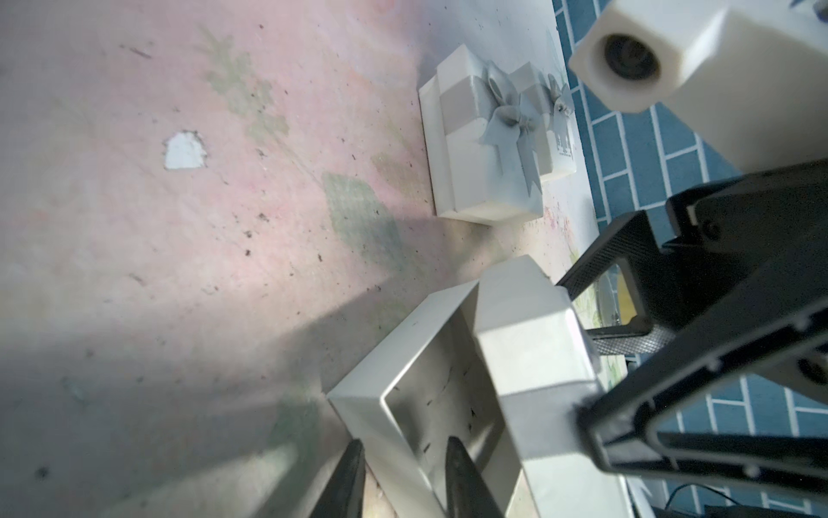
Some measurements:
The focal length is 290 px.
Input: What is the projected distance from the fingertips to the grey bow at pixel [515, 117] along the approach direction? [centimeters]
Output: 11.0 cm.
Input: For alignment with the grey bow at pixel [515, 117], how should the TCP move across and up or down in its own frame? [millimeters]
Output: Right: 59 mm / up: 89 mm.
